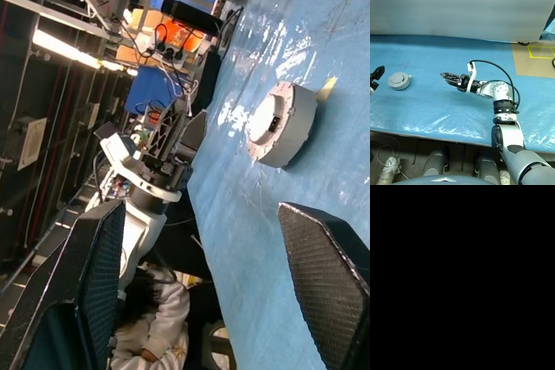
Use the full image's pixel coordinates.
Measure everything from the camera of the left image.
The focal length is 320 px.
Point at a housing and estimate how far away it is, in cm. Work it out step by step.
Location: (282, 124)
Opposite edges: (264, 163), (296, 84)
Size in the image = sqrt((296 - 264)^2 + (163 - 84)^2) = 85 px
Real size: about 8.6 cm
Distance from the camera = focal length * real size / size in the image = 320 * 8.6 / 85 = 32.4 cm
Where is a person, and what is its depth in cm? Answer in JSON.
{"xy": [152, 338], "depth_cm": 103.7}
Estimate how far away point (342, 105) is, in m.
0.29
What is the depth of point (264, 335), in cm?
28.6
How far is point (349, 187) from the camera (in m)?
0.24
